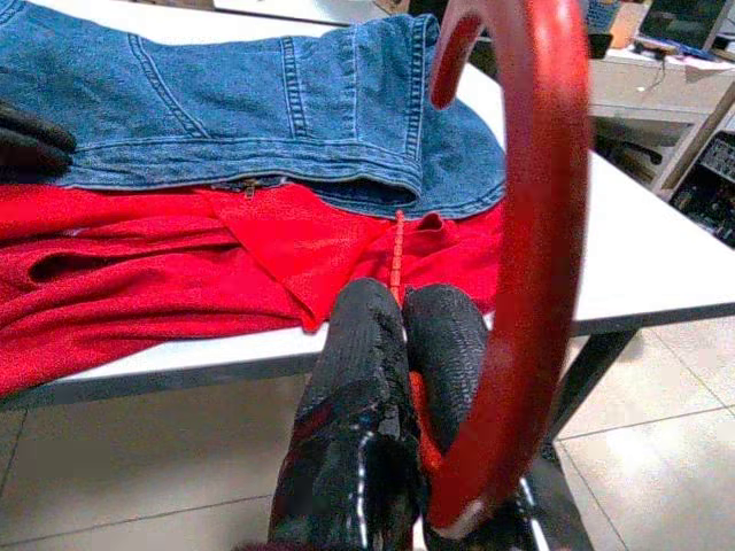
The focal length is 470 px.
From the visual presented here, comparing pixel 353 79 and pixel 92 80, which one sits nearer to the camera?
pixel 92 80

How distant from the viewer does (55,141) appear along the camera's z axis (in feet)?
0.824

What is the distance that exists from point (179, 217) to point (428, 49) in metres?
0.235

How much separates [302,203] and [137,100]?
4.75 inches

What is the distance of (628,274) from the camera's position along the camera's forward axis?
0.312 meters

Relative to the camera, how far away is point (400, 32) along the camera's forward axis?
13.99 inches

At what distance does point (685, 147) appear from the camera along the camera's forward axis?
3.963 feet

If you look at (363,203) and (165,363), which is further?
(363,203)

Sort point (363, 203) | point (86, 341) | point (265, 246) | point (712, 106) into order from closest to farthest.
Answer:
point (86, 341) → point (265, 246) → point (363, 203) → point (712, 106)

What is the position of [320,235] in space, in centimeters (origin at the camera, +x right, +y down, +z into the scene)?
(-2.6, -2.1, 25.7)

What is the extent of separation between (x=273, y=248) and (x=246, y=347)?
0.057 meters

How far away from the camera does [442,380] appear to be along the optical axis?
0.210 ft

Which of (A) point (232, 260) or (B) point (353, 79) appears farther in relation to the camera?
(B) point (353, 79)

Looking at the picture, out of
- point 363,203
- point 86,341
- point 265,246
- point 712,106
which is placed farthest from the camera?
point 712,106

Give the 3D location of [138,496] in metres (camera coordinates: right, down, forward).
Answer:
(-0.406, 0.396, 0.805)

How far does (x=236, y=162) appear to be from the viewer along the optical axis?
278mm

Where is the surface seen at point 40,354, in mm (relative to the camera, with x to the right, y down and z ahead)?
(-130, 32, 180)

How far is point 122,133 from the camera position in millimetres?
266

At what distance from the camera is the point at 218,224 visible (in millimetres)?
249

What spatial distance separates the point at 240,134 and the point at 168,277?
119 millimetres

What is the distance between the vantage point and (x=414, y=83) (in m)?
0.344

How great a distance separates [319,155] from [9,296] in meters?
0.181

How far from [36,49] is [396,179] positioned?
0.758 feet
